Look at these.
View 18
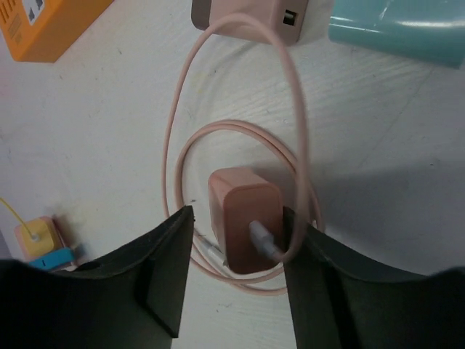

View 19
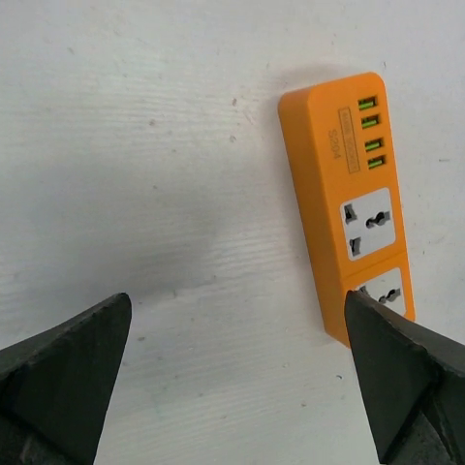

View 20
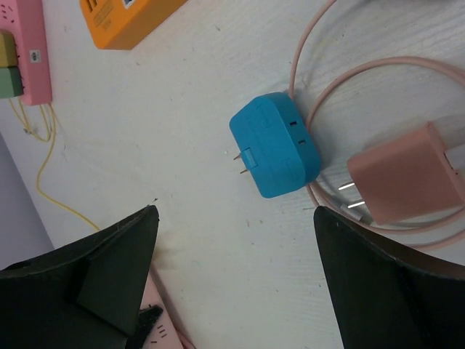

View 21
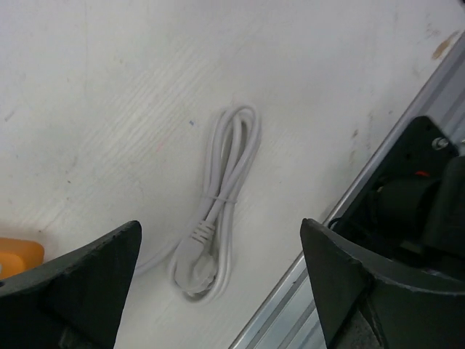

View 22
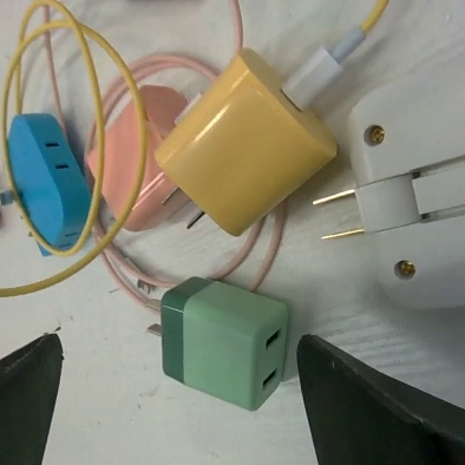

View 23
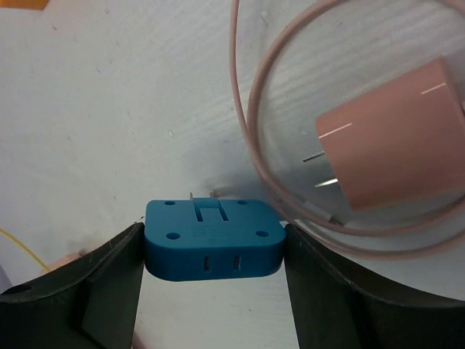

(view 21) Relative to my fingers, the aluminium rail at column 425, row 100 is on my right.
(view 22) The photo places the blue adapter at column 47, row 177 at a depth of 21.9 cm.
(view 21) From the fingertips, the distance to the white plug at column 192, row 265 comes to 12.4 cm.
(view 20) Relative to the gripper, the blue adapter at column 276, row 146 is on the right.
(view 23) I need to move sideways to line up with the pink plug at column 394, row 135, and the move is 5.8 cm right.
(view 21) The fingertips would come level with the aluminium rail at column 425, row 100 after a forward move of 18.3 cm.
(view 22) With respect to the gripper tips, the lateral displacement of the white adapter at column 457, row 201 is 7.4 cm right.
